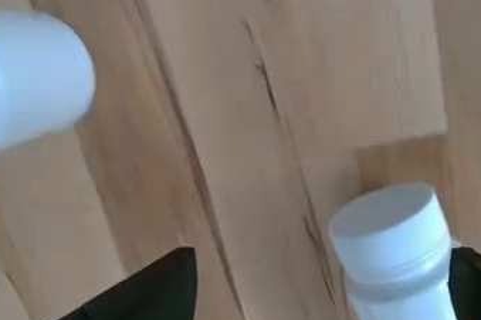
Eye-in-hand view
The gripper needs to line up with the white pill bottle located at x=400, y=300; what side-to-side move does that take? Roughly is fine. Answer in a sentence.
Taken left-right from the claw, the white pill bottle located at x=400, y=300 is located 23 mm right.

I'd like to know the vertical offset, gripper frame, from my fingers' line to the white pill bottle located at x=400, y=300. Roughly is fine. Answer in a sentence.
In the gripper frame, the vertical correction needed to align with the white pill bottle located at x=400, y=300 is 24 mm down.

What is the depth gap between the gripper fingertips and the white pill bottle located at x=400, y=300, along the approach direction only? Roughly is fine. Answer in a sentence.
Projected onto the approach axis, the distance from the fingertips to the white pill bottle located at x=400, y=300 comes to 20 mm.

